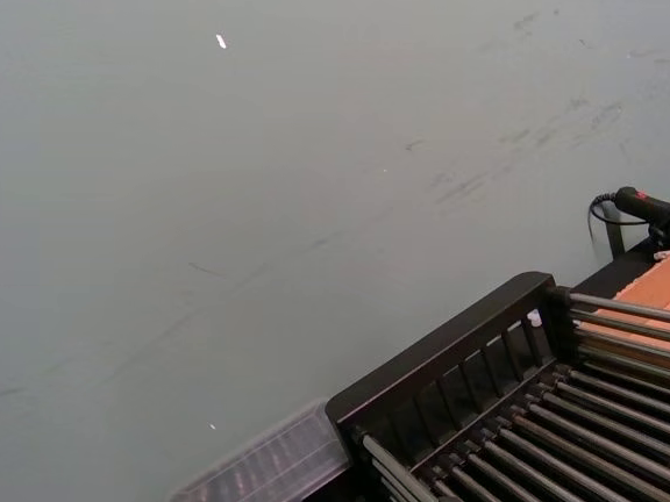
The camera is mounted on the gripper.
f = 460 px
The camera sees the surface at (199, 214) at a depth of 406 millimeters.
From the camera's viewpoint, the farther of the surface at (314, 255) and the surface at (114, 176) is the surface at (314, 255).
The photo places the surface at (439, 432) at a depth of 400 millimeters.
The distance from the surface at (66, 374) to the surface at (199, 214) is 193 millimeters.
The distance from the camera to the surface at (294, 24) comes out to 370 millimeters.
